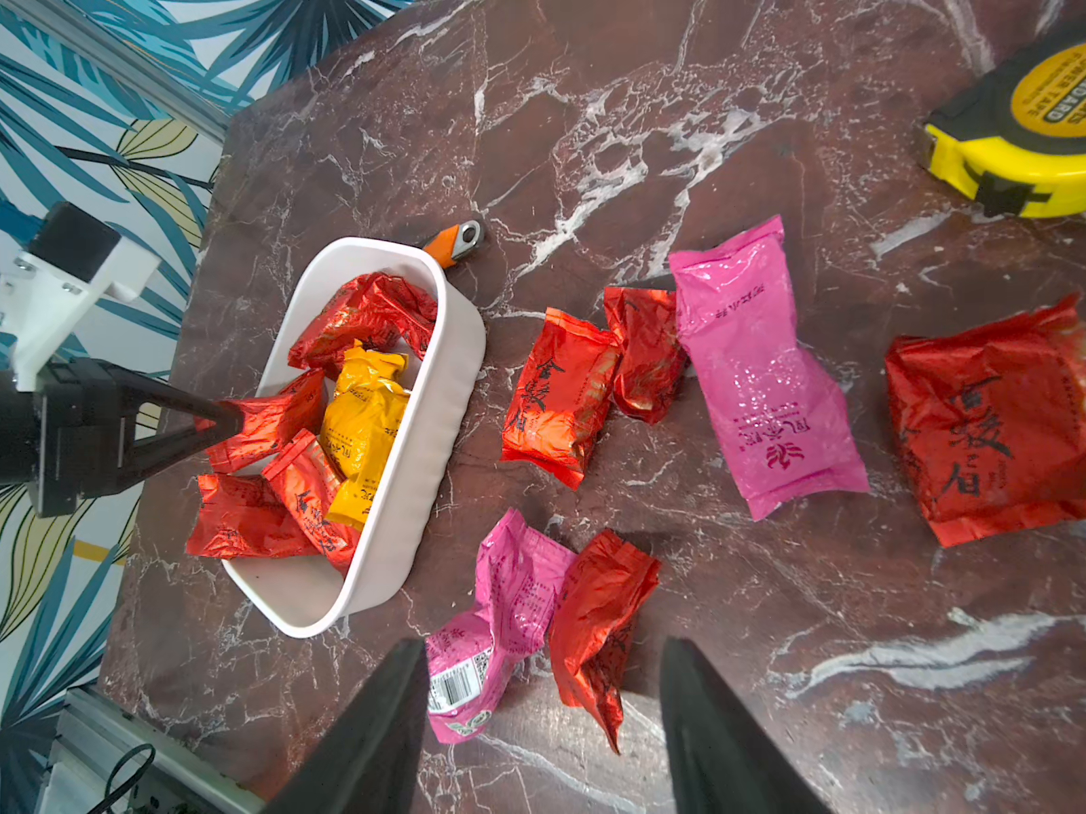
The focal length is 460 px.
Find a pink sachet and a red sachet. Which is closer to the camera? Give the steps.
Pink sachet: at (775, 399), depth: about 20.4 cm
Red sachet: at (992, 391), depth: about 17.5 cm
Comparison: 17.5 < 20.4
Answer: red sachet
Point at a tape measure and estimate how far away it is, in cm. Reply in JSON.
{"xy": [1078, 120], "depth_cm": 17.6}
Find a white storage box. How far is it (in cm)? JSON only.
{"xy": [300, 591], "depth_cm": 32.9}
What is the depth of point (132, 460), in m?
0.274
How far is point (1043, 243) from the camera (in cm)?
20.1
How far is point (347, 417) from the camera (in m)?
0.343
